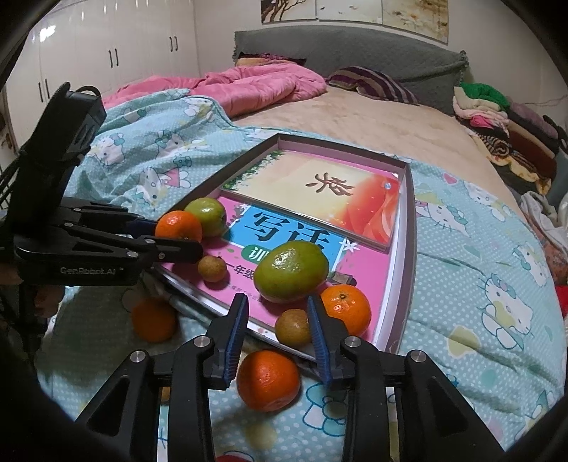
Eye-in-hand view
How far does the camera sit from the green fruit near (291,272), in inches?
Around 5.6 in.
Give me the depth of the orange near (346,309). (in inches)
I'd say 4.8 in.
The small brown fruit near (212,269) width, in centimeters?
I'd estimate 2.4 cm.
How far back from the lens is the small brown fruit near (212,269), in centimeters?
The small brown fruit near (212,269) sits about 16.5 cm away.
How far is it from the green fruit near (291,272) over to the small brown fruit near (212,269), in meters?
approx 0.064 m
